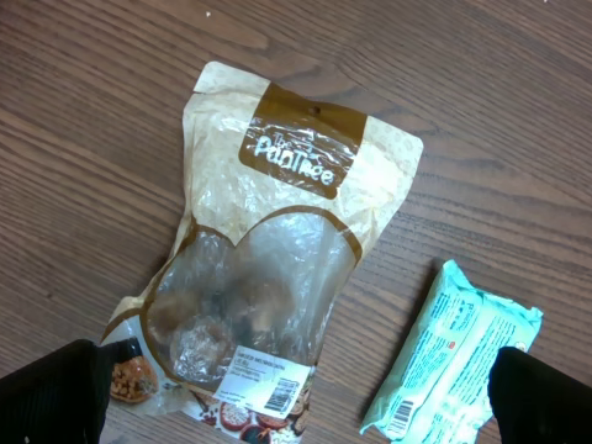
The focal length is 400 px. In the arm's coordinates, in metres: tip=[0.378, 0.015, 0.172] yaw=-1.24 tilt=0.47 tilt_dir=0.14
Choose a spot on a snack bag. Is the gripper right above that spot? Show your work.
Snack bag: at (301, 167)
Spot straight below the gripper: (271, 280)
Offset right in the image ~ 0.019 m
Offset up in the image ~ 0.070 m
Image right, in the arm's axes = (cos(yaw), sin(yaw)) = (cos(-1.24), sin(-1.24)) = (0.325, -0.946)
Image up, in the arm's axes = (-sin(yaw), cos(yaw)) = (0.946, 0.325)
Move = offset right * image right + offset up * image up = 0.019 * (0.325, -0.946) + 0.070 * (0.946, 0.325) = (0.072, 0.005) m
Goal = tip + move = (0.378, 0.015) + (0.072, 0.005) = (0.450, 0.020) m
Distance to move = sqrt(0.072**2 + 0.005**2) = 0.072 m
Lined up (within 0.02 m)? 0.072 >= 0.02, so no
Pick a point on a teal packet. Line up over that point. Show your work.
Teal packet: at (431, 408)
Spot straight below the gripper: (271, 280)
Offset right in the image ~ 0.105 m
Offset up in the image ~ -0.087 m
Image right, in the arm's axes = (cos(yaw), sin(yaw)) = (cos(-1.24), sin(-1.24)) = (0.325, -0.946)
Image up, in the arm's axes = (-sin(yaw), cos(yaw)) = (0.946, 0.325)
Move = offset right * image right + offset up * image up = 0.105 * (0.325, -0.946) + (-0.087) * (0.946, 0.325) = (-0.048, -0.128) m
Goal = tip + move = (0.378, 0.015) + (-0.048, -0.128) = (0.330, -0.113) m
Distance to move = sqrt((-0.048)**2 + (-0.128)**2) = 0.137 m
Lined up before the move (within 0.02 m)? 0.137 >= 0.02, so no
